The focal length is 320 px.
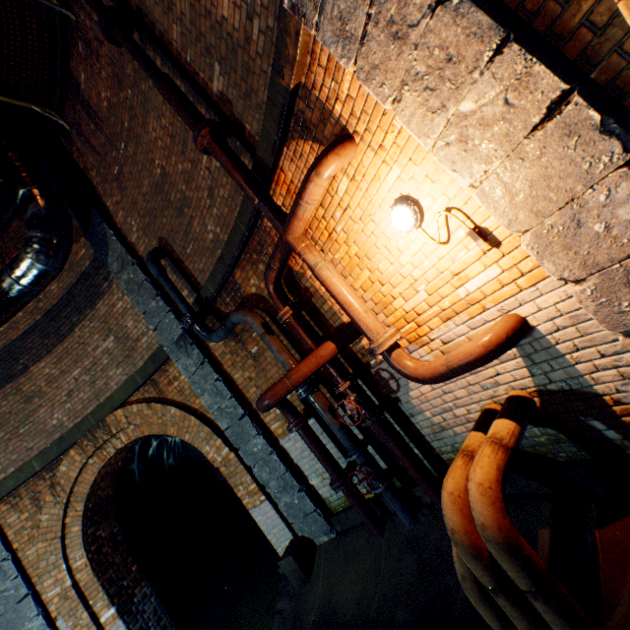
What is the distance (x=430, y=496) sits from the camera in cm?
366

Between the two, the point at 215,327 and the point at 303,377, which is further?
the point at 215,327

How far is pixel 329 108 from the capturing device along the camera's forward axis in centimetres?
268

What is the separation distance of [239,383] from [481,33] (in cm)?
523

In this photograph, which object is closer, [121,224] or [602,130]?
[602,130]

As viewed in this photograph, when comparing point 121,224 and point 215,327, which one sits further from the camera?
point 121,224

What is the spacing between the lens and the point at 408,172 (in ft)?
8.05

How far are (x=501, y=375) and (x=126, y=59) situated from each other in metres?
6.41

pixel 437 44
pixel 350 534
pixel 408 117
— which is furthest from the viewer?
pixel 350 534

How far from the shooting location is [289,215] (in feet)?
10.3

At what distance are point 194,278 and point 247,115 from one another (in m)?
2.88

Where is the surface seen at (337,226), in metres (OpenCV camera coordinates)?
(0.23, -0.93, 3.32)

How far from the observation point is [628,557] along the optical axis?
2.18 meters

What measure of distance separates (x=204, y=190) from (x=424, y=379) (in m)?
4.01

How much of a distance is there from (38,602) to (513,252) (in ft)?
30.7

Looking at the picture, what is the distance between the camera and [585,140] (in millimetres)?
1416

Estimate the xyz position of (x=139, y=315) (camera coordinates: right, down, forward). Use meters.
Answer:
(-3.52, 0.01, 6.31)

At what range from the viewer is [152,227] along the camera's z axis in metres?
5.71

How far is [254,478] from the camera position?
18.5 ft

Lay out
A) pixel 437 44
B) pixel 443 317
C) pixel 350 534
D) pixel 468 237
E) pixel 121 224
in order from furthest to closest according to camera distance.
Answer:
pixel 121 224 → pixel 350 534 → pixel 443 317 → pixel 468 237 → pixel 437 44

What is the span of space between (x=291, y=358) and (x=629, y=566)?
11.5 ft

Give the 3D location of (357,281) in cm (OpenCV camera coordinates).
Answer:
(47, -37, 348)

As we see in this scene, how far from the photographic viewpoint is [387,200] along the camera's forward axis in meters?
2.72
